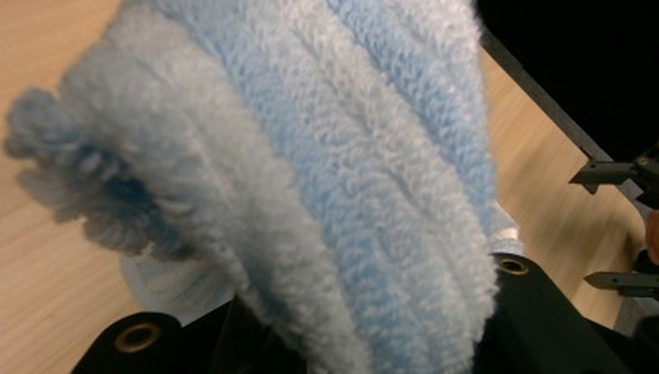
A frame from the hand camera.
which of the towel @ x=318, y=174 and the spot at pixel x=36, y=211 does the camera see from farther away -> The spot at pixel x=36, y=211, it's more distant.
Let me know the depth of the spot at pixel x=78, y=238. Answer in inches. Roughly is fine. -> 8 in from the camera.
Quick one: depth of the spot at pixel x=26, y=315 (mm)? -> 195 mm or so.
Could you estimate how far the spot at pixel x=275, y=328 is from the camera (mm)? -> Estimated at 62 mm.
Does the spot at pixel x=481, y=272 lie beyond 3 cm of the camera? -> yes
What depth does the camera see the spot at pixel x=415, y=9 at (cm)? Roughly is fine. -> 6 cm.
